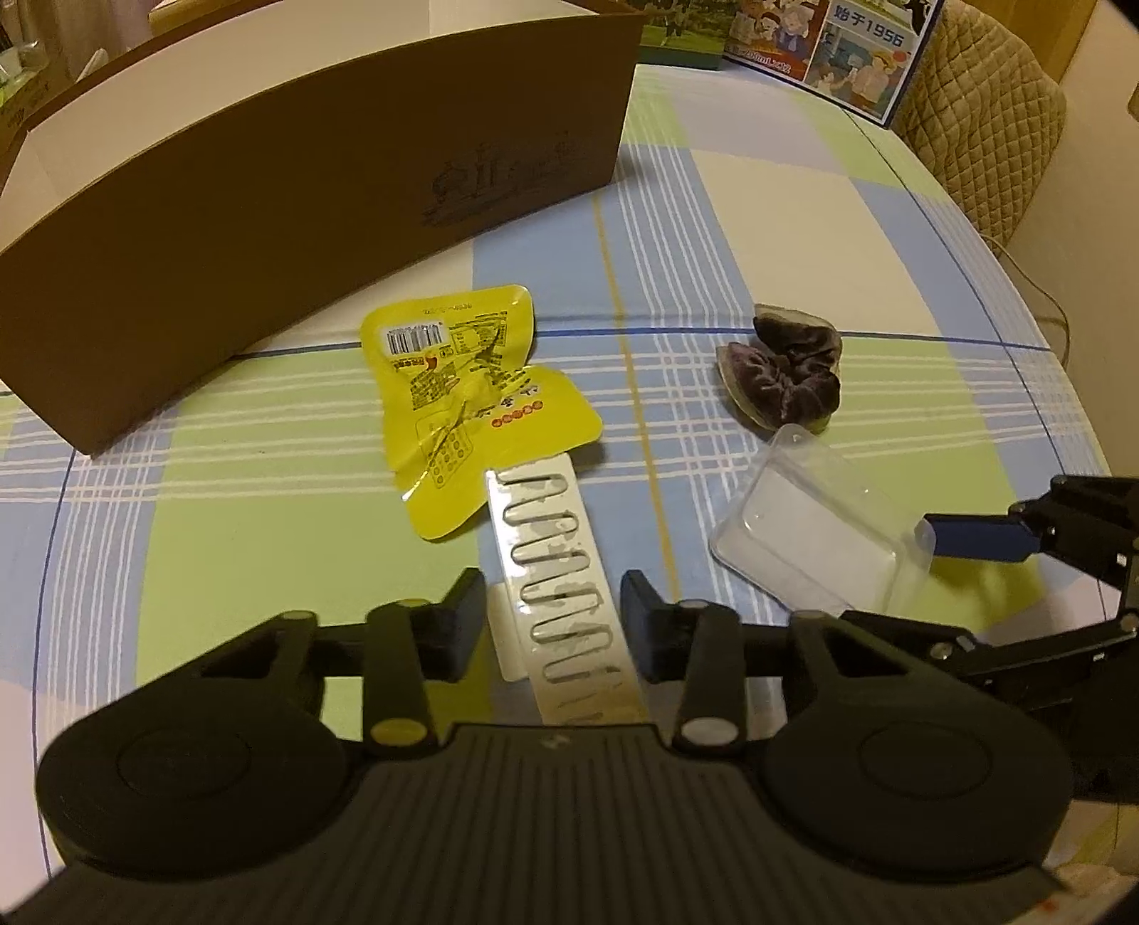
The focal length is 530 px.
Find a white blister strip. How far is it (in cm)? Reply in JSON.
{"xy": [575, 653], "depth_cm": 13.5}
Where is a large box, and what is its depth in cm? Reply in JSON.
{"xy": [270, 159], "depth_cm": 15.6}
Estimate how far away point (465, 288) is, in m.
0.250
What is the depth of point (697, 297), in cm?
26.0
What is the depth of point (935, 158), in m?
0.505
